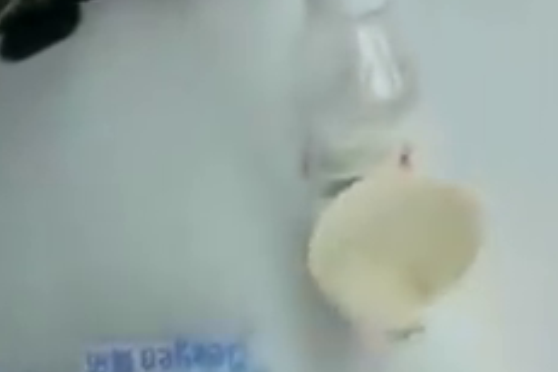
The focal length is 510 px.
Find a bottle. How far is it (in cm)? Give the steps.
Position in the image: (356, 83)
Edges: (299, 73), (412, 63)
Size in the image = sqrt((412 - 299)^2 + (73 - 63)^2) = 113 px
Actual size ≈ 4.6 cm
Depth = focal length * actual size / size in the image = 510 * 4.6 / 113 = 20.8 cm
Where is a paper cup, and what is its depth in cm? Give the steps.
Position in the image: (399, 235)
Edges: (338, 195), (448, 289)
Size in the image = sqrt((448 - 338)^2 + (289 - 195)^2) = 145 px
Actual size ≈ 6.2 cm
Depth = focal length * actual size / size in the image = 510 * 6.2 / 145 = 21.8 cm
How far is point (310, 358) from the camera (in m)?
0.263
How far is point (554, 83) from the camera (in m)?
0.387
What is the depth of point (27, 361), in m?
0.261
